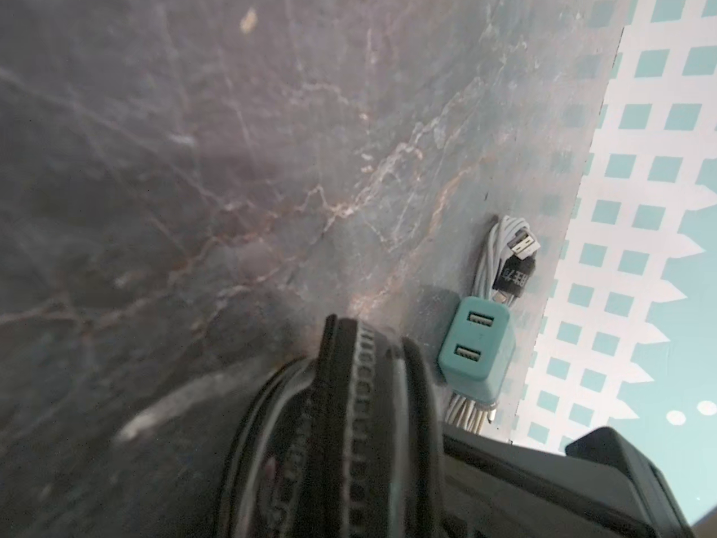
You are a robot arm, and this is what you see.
the teal adapter forward distance from tips along the tool axis: 10 cm
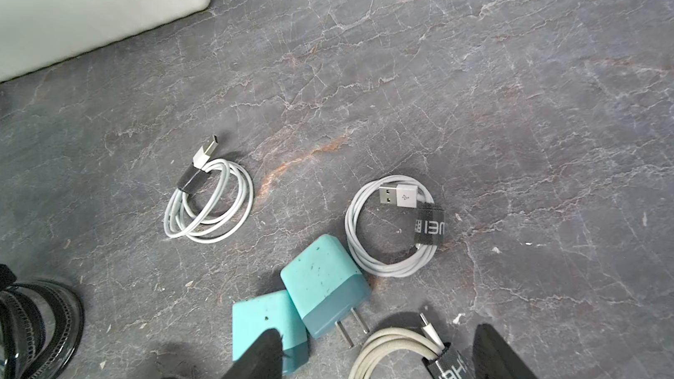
the small teal-green cube plug adapter at 323,279 forward distance from tips along the tool axis: 7 cm
